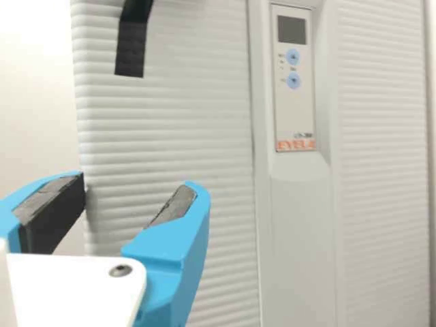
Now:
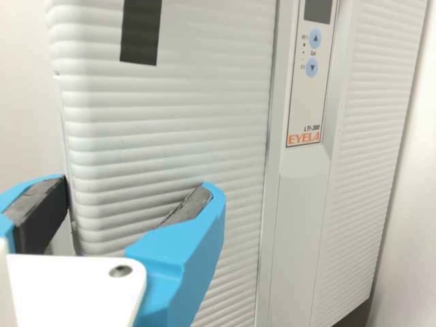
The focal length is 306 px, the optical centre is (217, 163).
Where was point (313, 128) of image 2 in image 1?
[304, 136]
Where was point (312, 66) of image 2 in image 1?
[293, 79]
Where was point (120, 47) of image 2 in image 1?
[115, 65]
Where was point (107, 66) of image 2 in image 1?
[104, 78]
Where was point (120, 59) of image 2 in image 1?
[115, 73]
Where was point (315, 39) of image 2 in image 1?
[293, 57]
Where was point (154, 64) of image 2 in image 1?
[142, 76]
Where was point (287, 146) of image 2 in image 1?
[276, 151]
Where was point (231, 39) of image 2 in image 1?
[209, 58]
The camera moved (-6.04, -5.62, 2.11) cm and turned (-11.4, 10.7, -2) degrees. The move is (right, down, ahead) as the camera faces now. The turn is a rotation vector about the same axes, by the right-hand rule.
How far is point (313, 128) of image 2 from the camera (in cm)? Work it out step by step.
Match in image 1: (304, 136)
Lens distortion: small
With the camera's turn undone = (304, 136) rotated by (11.4, -10.7, 2) degrees = (249, 77)
Disparity in x = 249 − 313 = -64 px
Pixels from centre = 249 − 217 = 32 px
Depth = (focal length × move right − pixels from centre × move ahead) / disparity = (306 × (-6.04) − 32 × 2.11) / (-64) = (-1848.24 − 67.52) / (-64) = -1915.76 / (-64) = 29.9 cm
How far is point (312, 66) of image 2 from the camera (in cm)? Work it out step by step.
Match in image 1: (293, 79)
Lens distortion: small
With the camera's turn undone = (293, 79) rotated by (11.4, -10.7, 2) degrees = (242, 14)
Disparity in x = 242 − 312 = -70 px
Pixels from centre = 242 − 217 = 25 px
Depth = (focal length × move right − pixels from centre × move ahead) / disparity = (306 × (-6.04) − 25 × 2.11) / (-70) = (-1848.24 − 52.75) / (-70) = -1900.99 / (-70) = 27.2 cm
